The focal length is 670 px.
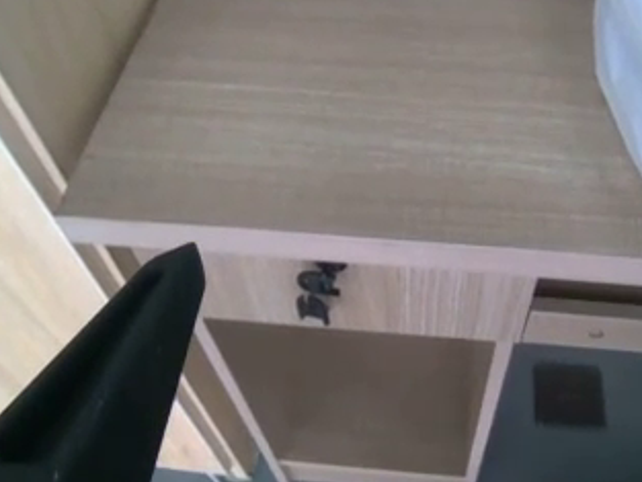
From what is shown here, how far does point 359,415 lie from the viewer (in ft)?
3.129

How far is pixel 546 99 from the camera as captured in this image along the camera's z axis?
0.482 m

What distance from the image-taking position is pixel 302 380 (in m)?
0.993

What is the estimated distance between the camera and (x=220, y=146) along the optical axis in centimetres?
47.7

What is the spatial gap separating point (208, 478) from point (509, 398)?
0.493 m

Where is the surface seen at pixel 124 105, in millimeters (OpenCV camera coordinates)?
(-137, -94, 509)

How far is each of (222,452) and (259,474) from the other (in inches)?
5.92

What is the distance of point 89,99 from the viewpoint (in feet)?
1.701

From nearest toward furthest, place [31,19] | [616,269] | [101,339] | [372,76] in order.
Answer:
[101,339] → [616,269] → [31,19] → [372,76]

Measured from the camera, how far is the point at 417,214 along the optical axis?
42.7 centimetres

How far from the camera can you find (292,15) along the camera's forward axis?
561 mm

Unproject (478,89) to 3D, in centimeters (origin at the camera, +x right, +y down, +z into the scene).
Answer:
(11.3, -10.8, 49.3)

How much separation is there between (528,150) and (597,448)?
2.428 feet

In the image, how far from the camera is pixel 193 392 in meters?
0.782

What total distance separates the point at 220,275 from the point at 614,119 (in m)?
0.299

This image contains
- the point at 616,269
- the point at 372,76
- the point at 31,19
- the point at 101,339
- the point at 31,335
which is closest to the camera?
the point at 101,339

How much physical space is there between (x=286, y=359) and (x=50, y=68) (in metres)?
0.554

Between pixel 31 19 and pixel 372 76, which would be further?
pixel 372 76

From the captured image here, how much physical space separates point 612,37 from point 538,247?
0.493 feet

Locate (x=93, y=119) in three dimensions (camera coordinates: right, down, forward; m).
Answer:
(-0.164, -0.086, 0.527)

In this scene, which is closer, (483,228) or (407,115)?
(483,228)

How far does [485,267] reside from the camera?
41.9 centimetres

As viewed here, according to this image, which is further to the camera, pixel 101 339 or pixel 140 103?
pixel 140 103
